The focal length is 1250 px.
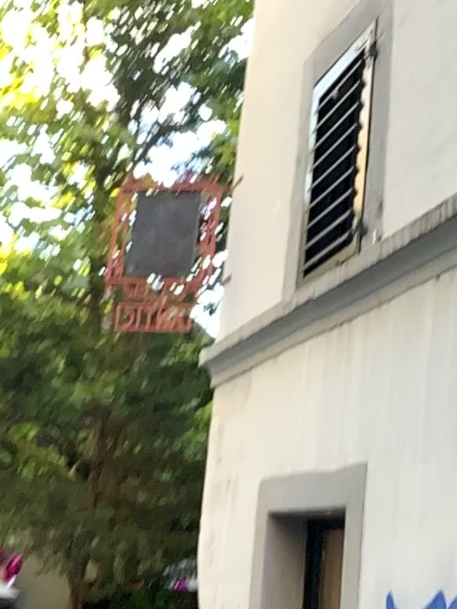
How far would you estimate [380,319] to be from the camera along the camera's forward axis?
14.5 feet

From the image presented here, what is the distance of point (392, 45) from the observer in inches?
192

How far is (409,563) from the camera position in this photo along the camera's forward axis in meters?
3.89

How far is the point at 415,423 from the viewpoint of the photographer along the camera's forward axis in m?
4.00

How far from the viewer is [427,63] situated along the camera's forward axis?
4395mm
